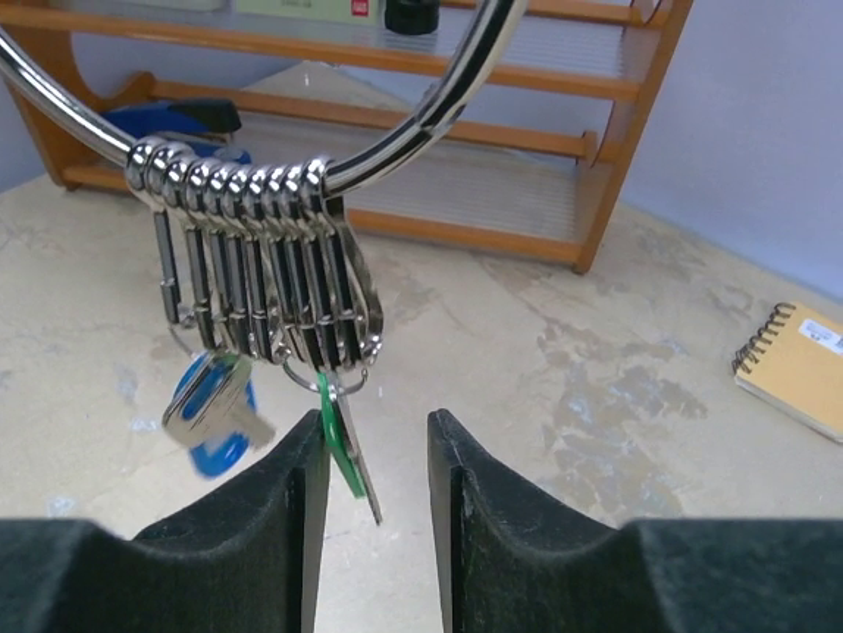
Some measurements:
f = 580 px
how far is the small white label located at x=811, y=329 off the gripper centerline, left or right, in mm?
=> 329 millimeters right
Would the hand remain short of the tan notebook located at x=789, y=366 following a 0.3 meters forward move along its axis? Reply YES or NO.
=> NO
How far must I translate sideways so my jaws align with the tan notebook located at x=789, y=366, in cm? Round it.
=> 30 centimeters right
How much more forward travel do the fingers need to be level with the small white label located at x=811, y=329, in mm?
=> 210 millimeters
